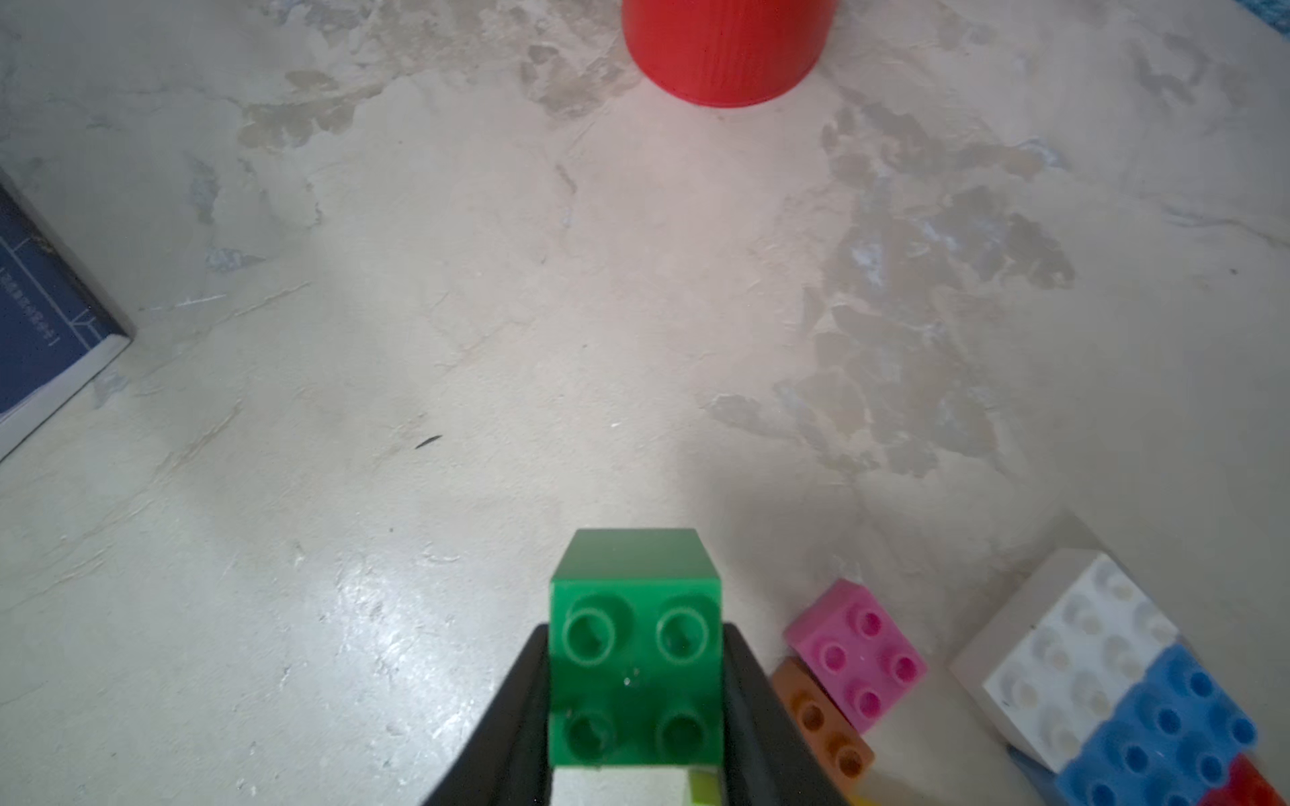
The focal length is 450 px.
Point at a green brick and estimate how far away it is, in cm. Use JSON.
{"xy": [633, 583], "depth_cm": 8.6}
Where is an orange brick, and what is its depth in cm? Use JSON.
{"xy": [840, 748], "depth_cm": 14.9}
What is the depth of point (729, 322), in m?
0.204
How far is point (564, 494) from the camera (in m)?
0.189
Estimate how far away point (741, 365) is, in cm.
20.0
